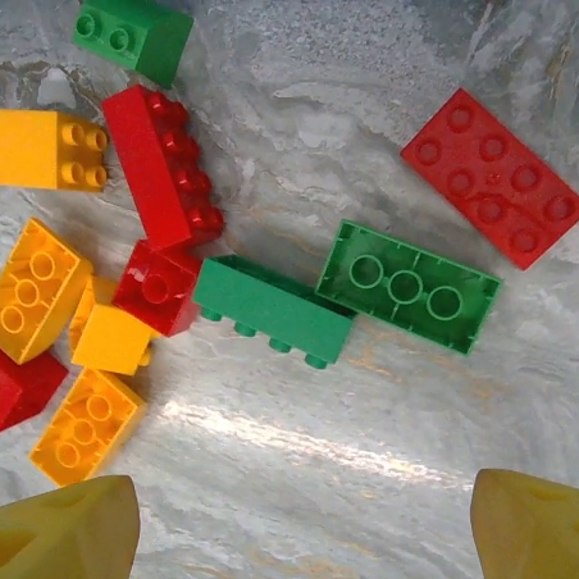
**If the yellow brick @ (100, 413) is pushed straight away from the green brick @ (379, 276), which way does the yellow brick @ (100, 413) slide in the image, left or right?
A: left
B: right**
A

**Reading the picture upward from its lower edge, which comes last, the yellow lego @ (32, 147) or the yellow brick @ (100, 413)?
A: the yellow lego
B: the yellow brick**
A

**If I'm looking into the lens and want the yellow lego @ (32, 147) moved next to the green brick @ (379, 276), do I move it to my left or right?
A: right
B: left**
B

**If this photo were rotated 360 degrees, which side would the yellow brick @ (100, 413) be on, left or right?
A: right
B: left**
B

